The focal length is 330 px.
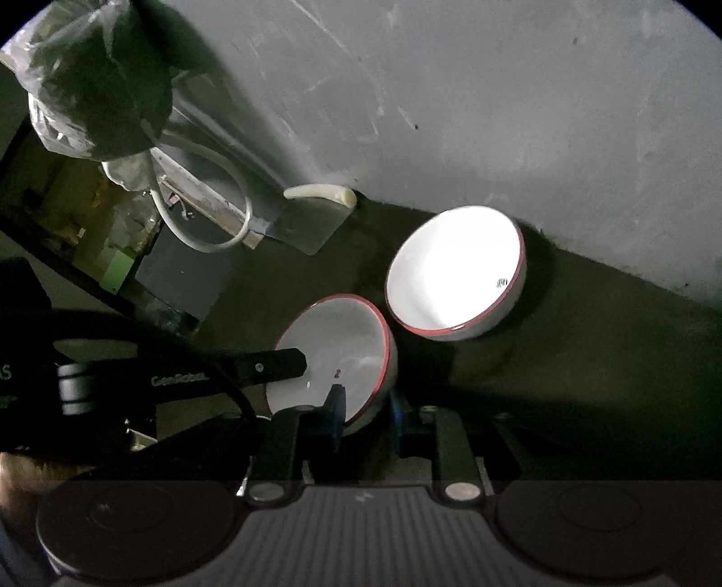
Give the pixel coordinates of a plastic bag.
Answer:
(99, 81)

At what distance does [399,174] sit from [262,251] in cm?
28.3

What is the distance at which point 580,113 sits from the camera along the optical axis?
91 millimetres

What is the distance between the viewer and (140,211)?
1592 mm

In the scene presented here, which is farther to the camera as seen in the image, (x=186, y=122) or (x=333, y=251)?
(x=186, y=122)

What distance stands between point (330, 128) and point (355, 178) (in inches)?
3.27

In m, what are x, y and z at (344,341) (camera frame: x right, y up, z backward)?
(-0.011, -0.015, -0.184)

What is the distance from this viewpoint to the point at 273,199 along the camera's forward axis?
0.70m

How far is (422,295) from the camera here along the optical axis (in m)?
0.18

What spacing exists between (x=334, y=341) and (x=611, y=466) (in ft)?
0.50

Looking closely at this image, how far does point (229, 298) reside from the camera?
1.570ft

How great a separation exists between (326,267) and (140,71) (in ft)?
1.05

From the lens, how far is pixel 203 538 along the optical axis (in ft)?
0.13

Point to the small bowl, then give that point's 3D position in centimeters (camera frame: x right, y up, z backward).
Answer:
[339,339], at (-1.4, -1.4, -18.6)

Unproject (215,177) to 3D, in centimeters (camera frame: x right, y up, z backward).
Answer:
(-33.3, 30.5, -65.3)

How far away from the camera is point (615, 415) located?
10.5cm

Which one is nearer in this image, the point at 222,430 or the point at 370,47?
the point at 222,430

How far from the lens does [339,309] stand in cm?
18.7

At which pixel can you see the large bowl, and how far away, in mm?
(451, 270), 174 mm

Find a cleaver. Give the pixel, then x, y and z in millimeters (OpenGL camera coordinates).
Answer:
(312, 225), at (-63, 107, -392)

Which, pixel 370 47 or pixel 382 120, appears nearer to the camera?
pixel 370 47
